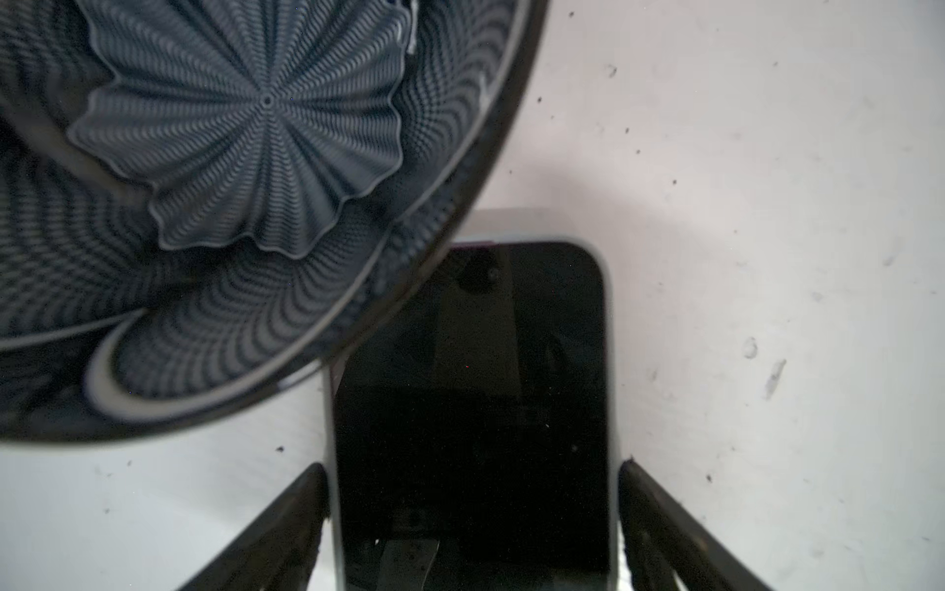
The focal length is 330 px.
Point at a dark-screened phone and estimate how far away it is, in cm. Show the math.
Position in the image: (470, 409)
Edges: (334, 424), (609, 414)
Apparent span = √((609 - 334)² + (424 - 414)²) = 275 px
Actual span ≈ 7.1 cm
Distance = focal length · actual span / apparent span = 330 · 7.1 / 275 = 8.5 cm
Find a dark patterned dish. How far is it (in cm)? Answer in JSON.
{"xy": [230, 179], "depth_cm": 7.8}
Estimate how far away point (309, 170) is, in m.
0.078
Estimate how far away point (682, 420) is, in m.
0.097
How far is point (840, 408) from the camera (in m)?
0.097
